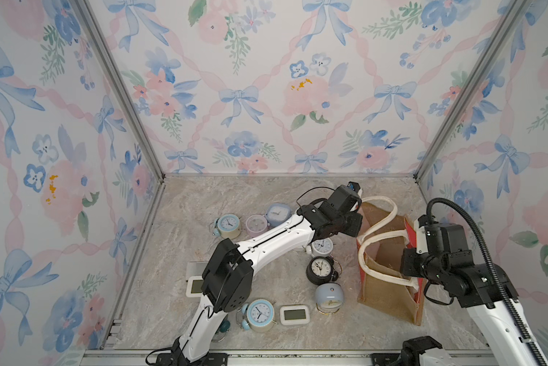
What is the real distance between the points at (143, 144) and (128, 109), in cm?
15.5
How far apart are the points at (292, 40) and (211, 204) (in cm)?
67.0
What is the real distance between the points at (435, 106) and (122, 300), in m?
1.307
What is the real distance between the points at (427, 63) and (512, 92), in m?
0.255
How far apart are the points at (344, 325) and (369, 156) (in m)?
0.720
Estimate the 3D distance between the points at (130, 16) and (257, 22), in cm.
37.1
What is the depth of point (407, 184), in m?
1.210
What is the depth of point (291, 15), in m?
0.801
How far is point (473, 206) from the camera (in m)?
0.938
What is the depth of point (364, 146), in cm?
115.8
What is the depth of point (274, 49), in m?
0.866
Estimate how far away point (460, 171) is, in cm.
102.4
